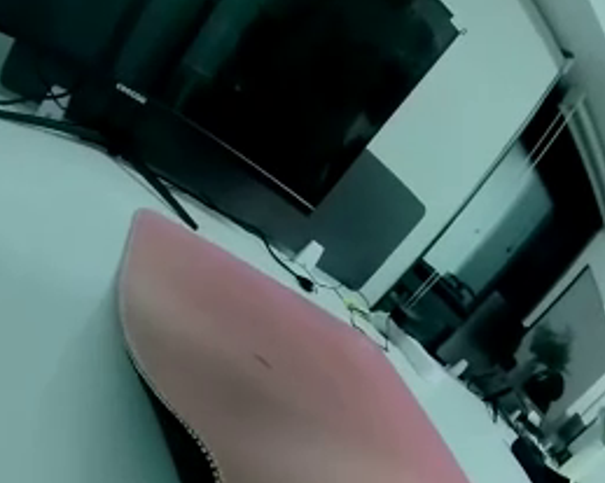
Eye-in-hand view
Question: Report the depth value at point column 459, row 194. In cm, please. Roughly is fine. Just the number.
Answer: 113

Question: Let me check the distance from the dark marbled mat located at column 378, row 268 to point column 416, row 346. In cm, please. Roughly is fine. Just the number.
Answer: Not in view.

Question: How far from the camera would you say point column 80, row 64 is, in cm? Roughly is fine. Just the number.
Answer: 41

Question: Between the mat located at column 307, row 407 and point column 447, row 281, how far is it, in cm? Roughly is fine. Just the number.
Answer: 131

